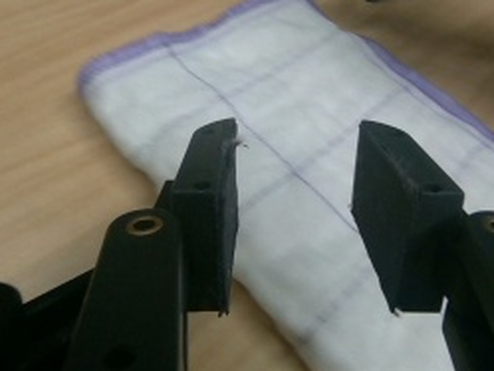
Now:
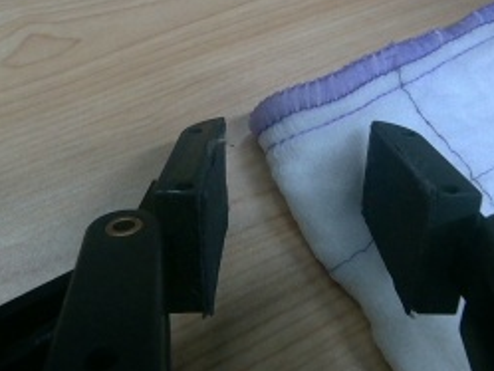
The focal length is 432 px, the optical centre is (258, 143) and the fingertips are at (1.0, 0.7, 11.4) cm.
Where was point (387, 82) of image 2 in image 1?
[160, 52]
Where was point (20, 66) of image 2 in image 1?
out of view
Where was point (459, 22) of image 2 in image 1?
[215, 17]
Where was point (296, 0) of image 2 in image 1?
[115, 19]
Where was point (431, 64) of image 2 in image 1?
[195, 43]
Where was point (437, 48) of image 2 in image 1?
[199, 34]
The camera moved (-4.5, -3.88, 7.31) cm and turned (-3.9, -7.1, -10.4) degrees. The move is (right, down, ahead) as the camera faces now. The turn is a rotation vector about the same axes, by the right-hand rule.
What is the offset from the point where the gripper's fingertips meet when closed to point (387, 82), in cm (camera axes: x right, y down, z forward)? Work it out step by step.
Match in image 1: (160, 52)
Lens distortion: small
Corrected for the turn = (160, 52) rotated by (3.9, 7.1, 10.4) degrees = (234, 11)
Disparity in x = 234 − 387 = -153 px
Pixels from centre = 234 − 258 = -24 px
Depth = (focal length × move right − pixels from centre × move ahead) / disparity = (432 × (-4.5) − (-24) × 7.31) / (-153) = (-1944 − (-175.44)) / (-153) = -1768.56 / (-153) = 11.6 cm
Right of the camera = (x − centre x) × depth / focal length = (387 − 258) × 11.6 / 432 = 3.5 cm
Down from the camera = (y − centre y) × depth / focal length = (82 − 143) × 11.6 / 432 = -1.6 cm
Offset = (right, down, depth) − fingertips = (3.5, -1.6, 11.6) − (1.0, 0.7, 11.4) = (2.5, -2.3, 0.2) cm
Between the fingers? no
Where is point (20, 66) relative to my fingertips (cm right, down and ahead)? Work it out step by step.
Match in image 1: out of view, so can't triangulate
Estimated depth ≈ 12.1 cm
Right of the camera = (x − centre x) × depth / focal length = (20 − 258) × 12.1 / 432 = -6.7 cm
Down from the camera = (y − centre y) × depth / focal length = (66 − 143) × 12.1 / 432 = -2.2 cm
Offset = (right, down, depth) − fingertips = (-6.7, -2.2, 12.1) − (1.0, 0.7, 11.4) = (-7.7, -2.9, 0.7) cm
Between the fingers? no
